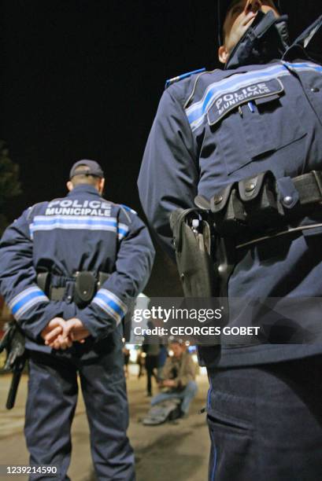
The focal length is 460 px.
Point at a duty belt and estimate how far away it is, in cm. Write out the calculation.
Position in the image: (72, 286)
Opposite edges: (38, 285), (101, 285)
Span in the image = 101 - 38 = 63 px
True span: about 34.2 cm
Distance from the camera = focal length * true span / span in the image = 460 * 34.2 / 63 = 249.7 cm
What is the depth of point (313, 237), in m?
1.463
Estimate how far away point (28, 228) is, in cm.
273.5
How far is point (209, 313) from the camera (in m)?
1.578
